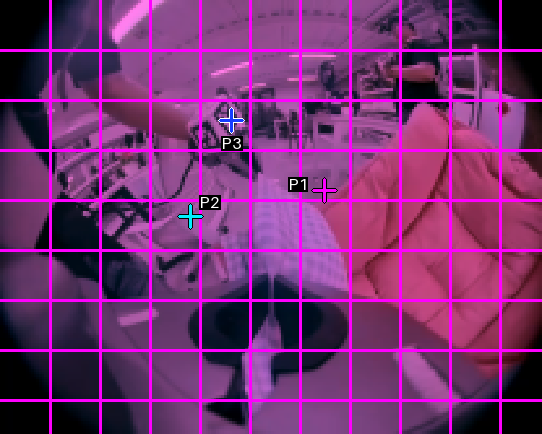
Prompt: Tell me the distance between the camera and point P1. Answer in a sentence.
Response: It's roughly 1451 mm from the lens.

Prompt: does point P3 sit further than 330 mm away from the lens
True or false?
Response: False

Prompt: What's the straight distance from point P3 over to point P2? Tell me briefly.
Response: About 390 mm apart.

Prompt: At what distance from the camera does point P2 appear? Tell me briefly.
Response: Maybe 439 mm.

